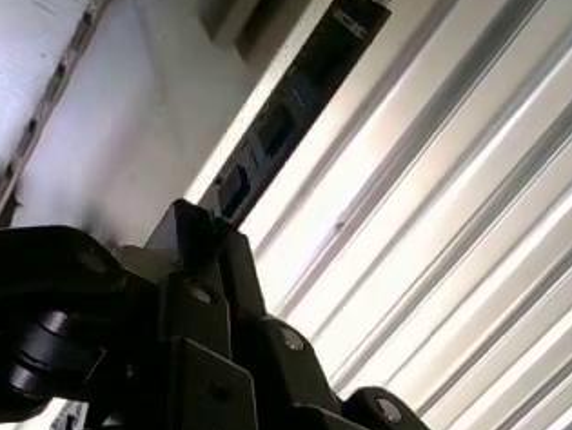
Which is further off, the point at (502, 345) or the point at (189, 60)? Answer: the point at (502, 345)
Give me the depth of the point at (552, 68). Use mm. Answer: 236 mm
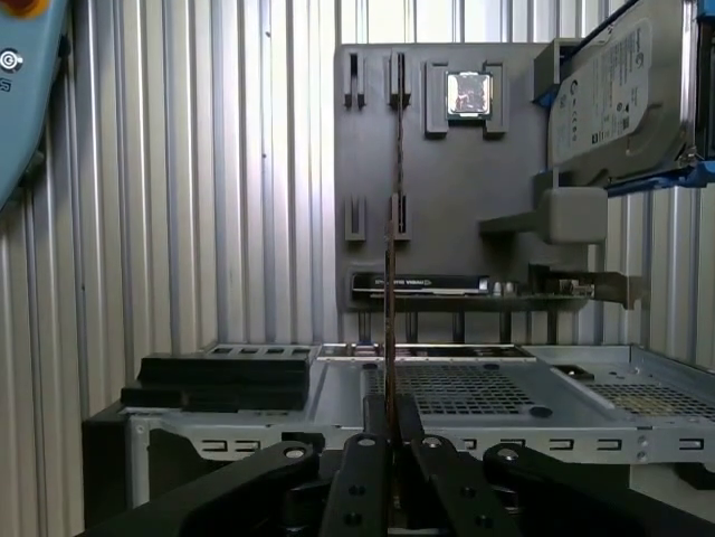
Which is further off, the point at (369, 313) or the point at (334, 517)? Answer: the point at (369, 313)
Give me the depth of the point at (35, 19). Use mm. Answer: 316 mm
